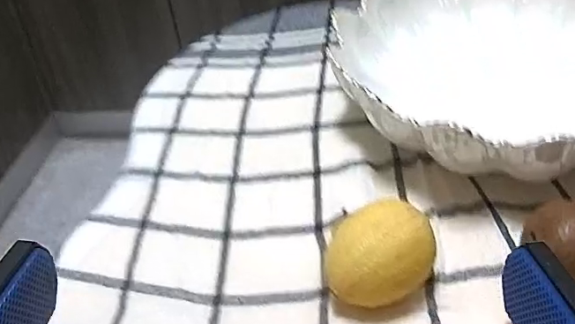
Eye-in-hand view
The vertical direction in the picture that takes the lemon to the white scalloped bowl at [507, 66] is up.
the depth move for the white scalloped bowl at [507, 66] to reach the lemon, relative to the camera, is closer
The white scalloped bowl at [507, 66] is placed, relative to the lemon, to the right in this shot.
